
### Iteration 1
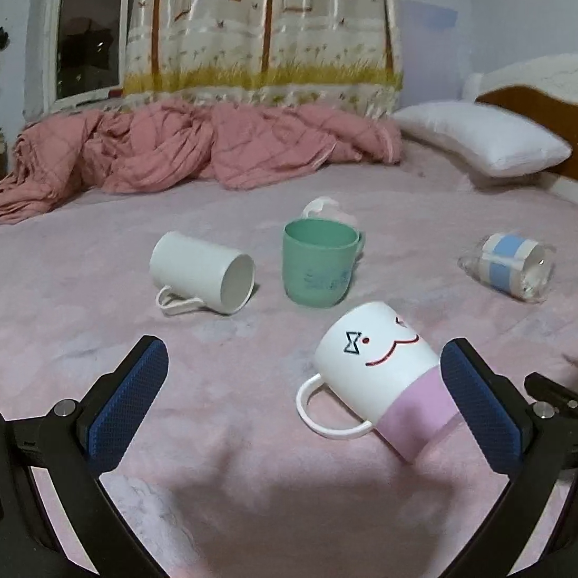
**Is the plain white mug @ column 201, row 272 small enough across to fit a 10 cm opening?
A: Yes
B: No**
A: Yes

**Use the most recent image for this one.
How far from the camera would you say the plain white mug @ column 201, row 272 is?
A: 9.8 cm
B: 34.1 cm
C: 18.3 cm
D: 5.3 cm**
B: 34.1 cm


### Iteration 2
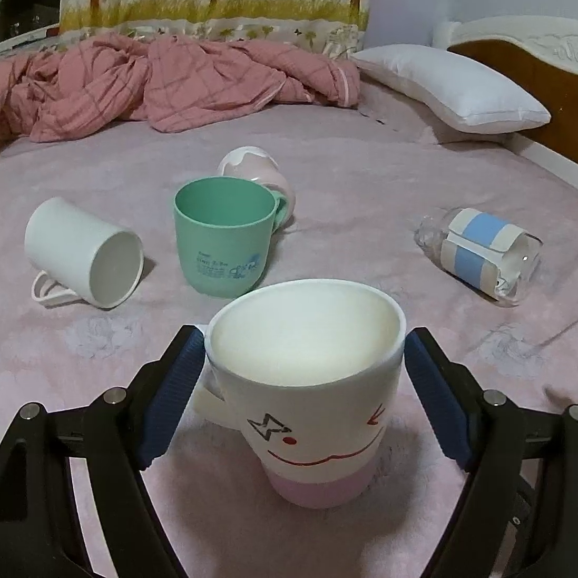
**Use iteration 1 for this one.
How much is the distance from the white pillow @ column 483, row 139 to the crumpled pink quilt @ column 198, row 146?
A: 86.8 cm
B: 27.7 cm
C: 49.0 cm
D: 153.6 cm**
A: 86.8 cm

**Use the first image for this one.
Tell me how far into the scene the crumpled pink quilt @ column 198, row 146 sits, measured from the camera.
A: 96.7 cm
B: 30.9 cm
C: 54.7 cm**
A: 96.7 cm

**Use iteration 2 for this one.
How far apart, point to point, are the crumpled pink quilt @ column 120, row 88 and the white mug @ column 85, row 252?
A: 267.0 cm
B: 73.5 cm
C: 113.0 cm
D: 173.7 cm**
B: 73.5 cm

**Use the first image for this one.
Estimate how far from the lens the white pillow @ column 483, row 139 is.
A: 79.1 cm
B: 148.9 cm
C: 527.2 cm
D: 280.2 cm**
A: 79.1 cm

